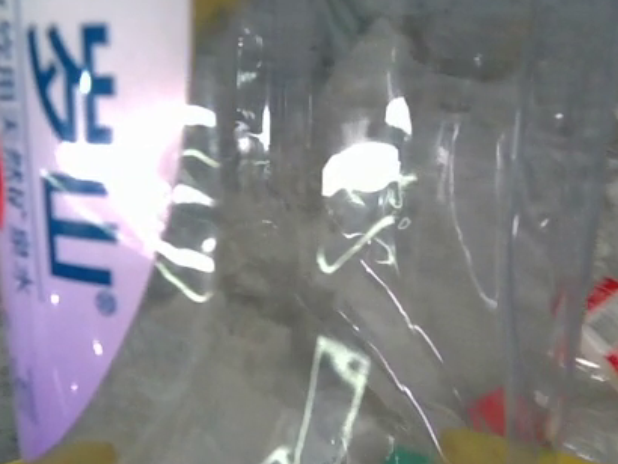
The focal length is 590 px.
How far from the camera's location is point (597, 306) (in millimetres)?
300

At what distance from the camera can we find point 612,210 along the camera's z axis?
15.58 inches

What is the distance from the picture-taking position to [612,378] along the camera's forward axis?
28.8cm

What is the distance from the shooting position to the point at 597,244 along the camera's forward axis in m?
0.387
